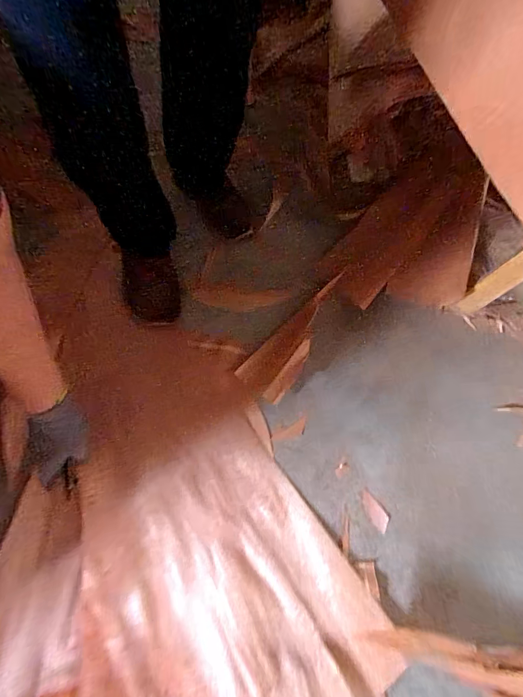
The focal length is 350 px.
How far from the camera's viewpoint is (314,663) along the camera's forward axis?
452 millimetres

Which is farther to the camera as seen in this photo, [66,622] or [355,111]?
[355,111]

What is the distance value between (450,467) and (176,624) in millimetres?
464

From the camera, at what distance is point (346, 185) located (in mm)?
761

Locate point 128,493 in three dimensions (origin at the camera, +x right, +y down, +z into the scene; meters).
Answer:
(-0.194, 0.212, 0.517)

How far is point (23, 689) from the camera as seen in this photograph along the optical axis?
440mm

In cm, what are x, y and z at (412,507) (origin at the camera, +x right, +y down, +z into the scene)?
(23.3, 24.6, 54.8)

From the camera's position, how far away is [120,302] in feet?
1.981

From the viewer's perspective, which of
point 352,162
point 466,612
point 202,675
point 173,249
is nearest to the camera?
point 202,675

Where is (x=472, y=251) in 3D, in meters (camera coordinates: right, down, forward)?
(0.385, -0.178, 0.648)

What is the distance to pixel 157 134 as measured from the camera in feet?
2.093

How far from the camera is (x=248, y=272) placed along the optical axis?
0.747 metres

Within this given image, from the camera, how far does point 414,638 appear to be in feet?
1.536

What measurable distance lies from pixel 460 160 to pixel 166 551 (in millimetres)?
841

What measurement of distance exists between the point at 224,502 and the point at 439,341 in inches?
18.95

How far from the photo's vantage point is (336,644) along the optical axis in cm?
46.2

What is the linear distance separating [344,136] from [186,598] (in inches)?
34.22

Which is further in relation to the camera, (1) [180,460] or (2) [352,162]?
(2) [352,162]

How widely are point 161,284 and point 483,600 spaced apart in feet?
2.305

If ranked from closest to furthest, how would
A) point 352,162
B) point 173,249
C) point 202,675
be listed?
point 202,675 → point 173,249 → point 352,162

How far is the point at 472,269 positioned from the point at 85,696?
84.9 cm

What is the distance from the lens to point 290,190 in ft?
2.508

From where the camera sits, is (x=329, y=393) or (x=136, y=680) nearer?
(x=136, y=680)
